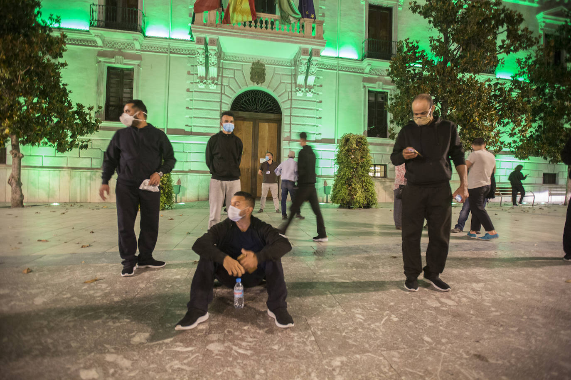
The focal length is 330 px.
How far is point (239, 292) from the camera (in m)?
2.60
